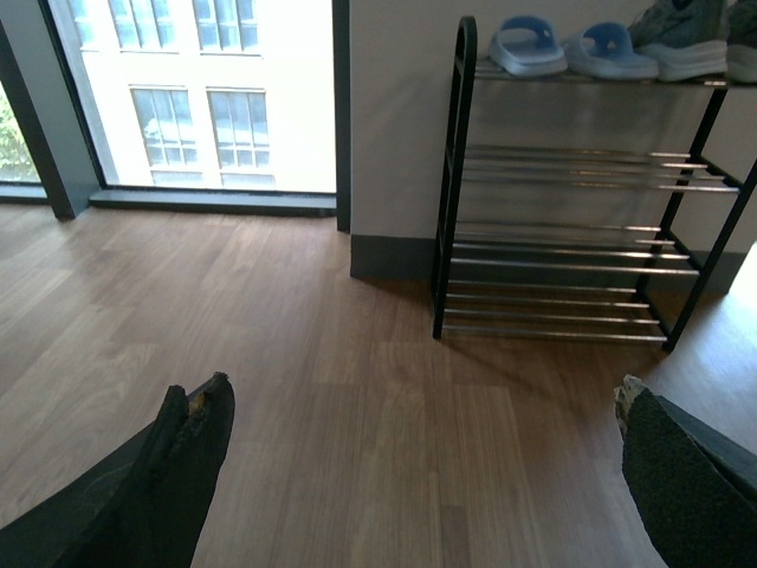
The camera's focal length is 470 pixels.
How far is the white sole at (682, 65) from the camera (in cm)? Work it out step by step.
True size ≈ 3.8 cm
Opposite edges: (681, 49), (683, 79)
Size in the image = √((683 − 681)² + (79 − 49)²) = 30 px
Distance from the camera = focal length × true size / size in the image = 470 × 3.8 / 30 = 59.5 cm
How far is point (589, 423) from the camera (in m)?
0.74
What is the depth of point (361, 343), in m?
0.90
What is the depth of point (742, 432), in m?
0.72
